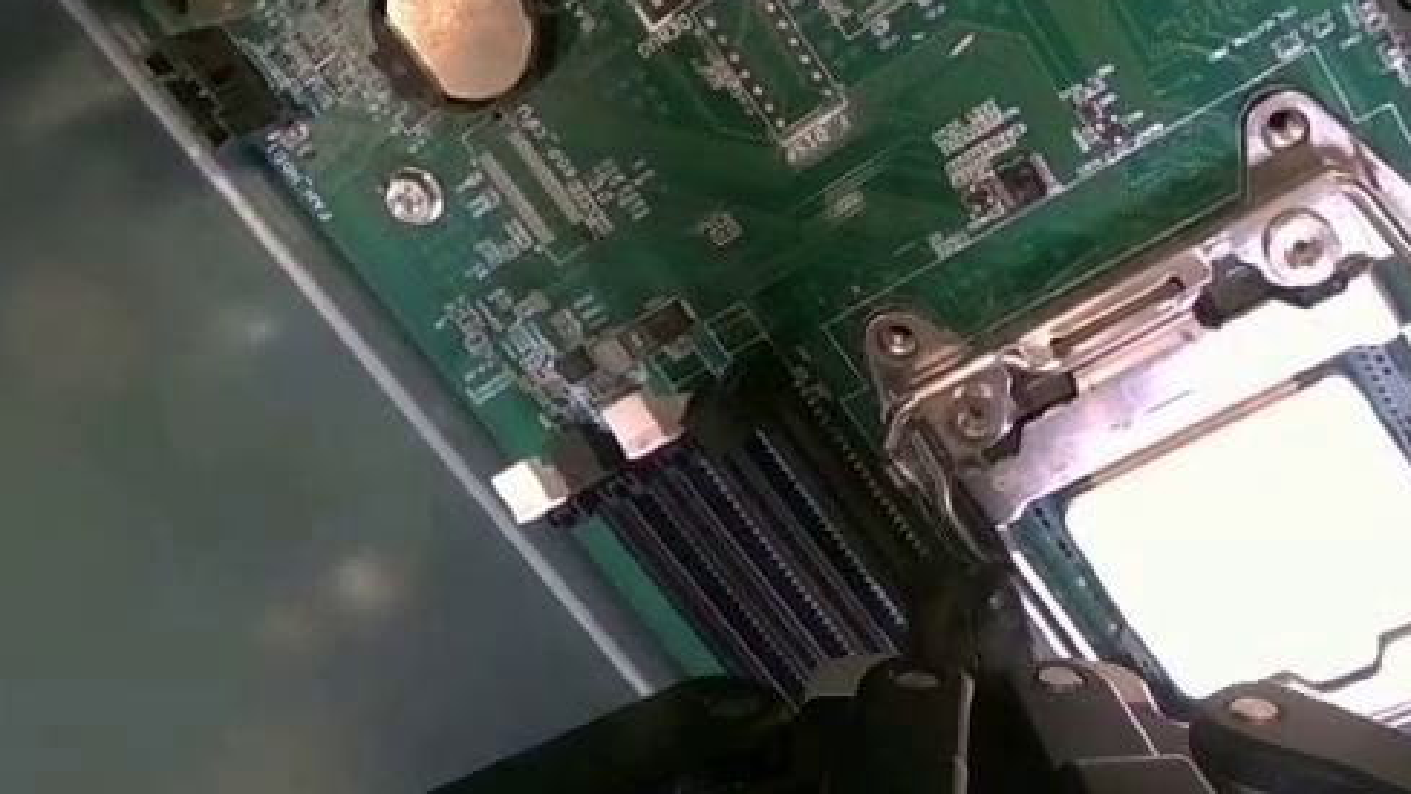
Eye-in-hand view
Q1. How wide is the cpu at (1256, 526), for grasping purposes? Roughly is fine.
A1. 4 cm

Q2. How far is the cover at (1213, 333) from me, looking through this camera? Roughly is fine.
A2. 14 cm

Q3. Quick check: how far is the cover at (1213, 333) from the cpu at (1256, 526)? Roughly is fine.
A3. 3 cm

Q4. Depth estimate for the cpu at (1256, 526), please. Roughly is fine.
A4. 15 cm

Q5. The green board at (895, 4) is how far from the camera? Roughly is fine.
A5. 14 cm

